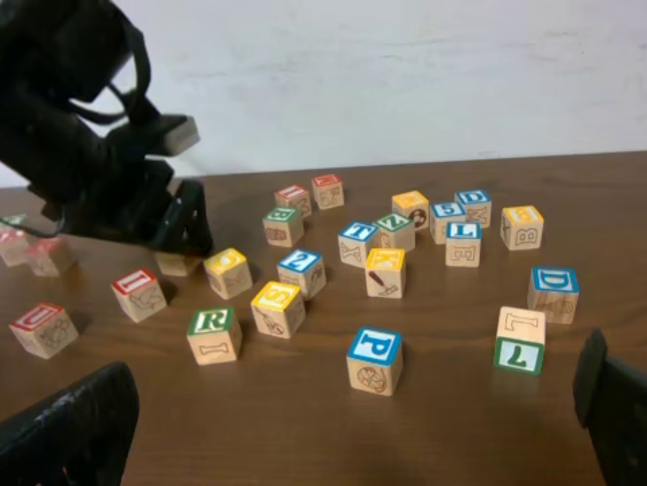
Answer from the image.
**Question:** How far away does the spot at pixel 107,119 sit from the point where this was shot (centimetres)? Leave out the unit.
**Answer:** 35.9

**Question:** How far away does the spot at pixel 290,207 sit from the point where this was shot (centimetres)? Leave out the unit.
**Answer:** 49.0

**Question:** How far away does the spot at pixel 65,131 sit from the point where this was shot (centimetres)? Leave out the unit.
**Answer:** 30.0

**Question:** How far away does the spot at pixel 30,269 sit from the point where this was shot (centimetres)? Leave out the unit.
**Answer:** 48.9

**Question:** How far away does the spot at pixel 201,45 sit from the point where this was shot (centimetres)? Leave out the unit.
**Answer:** 56.2

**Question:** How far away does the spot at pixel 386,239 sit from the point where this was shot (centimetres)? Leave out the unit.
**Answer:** 40.3

